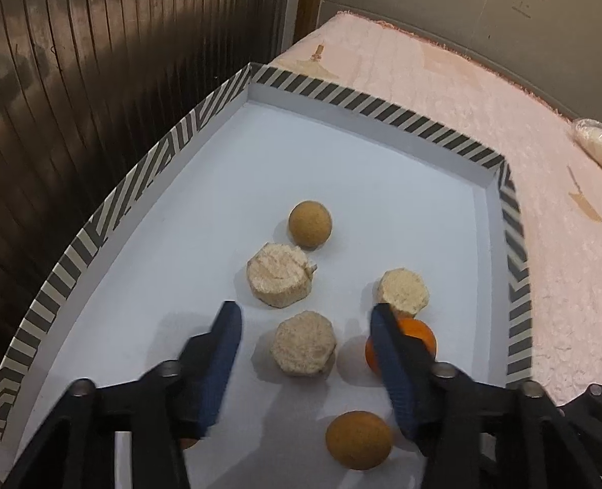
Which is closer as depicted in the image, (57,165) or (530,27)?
(57,165)

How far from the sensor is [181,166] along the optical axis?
18.8 cm

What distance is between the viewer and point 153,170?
0.519ft

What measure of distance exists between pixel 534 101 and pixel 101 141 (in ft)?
2.356

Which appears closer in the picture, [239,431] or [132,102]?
[239,431]

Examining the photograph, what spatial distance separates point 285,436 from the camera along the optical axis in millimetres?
119

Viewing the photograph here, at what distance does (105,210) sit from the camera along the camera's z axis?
5.08 inches

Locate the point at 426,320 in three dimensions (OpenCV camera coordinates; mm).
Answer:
(69, 42, 160)

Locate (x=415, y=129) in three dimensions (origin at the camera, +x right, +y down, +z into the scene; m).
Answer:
(0.089, -0.089, 0.219)

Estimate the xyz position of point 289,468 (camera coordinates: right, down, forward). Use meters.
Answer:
(-0.005, 0.098, 0.111)

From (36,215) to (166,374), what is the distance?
272 millimetres

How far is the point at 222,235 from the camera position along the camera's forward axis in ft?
0.559

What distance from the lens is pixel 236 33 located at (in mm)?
445

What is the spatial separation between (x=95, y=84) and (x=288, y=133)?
0.214 metres

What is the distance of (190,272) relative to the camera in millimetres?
155

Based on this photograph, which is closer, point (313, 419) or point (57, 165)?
point (313, 419)

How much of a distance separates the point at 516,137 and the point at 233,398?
41.5cm

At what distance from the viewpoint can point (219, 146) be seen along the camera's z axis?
0.208 m

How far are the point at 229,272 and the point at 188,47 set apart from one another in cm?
36.6

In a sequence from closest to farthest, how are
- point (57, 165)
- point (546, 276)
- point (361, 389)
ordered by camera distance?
point (361, 389) → point (546, 276) → point (57, 165)

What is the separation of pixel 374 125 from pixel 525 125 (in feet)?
1.013

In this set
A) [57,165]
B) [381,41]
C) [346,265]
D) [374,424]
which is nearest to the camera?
[374,424]

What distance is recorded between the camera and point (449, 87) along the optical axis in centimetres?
34.9
